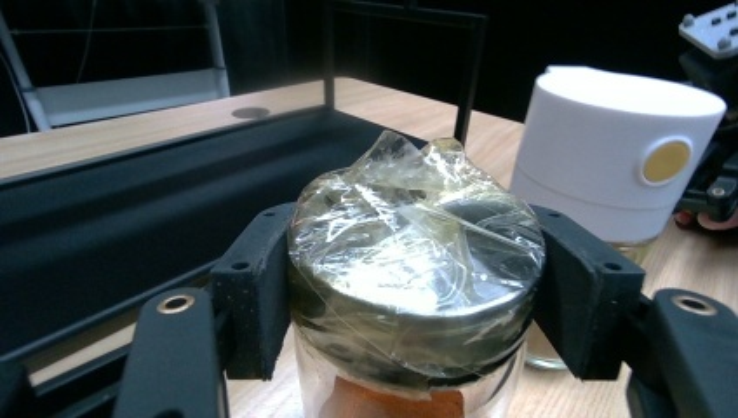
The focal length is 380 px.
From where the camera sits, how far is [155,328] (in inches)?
2.48

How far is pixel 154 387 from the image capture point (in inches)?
2.04

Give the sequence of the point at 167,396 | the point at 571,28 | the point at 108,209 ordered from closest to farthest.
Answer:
the point at 167,396 → the point at 108,209 → the point at 571,28

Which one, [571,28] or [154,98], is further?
[154,98]

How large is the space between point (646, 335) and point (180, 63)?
5.176 feet

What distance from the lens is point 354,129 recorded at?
1.443ft

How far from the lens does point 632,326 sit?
68 millimetres

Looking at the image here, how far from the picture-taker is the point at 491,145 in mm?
445

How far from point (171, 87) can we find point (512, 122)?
4.092 feet

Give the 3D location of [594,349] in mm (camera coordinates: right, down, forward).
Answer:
(43, 27, 72)

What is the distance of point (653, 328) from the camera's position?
0.063 metres

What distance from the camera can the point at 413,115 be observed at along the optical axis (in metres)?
0.535

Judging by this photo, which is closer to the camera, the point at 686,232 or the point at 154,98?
the point at 686,232

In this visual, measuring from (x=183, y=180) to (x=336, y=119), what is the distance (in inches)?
8.21

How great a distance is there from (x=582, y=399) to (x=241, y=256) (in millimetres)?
181

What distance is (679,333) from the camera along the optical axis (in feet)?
0.192

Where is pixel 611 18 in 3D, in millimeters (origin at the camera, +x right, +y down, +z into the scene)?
(558, -441, 863)
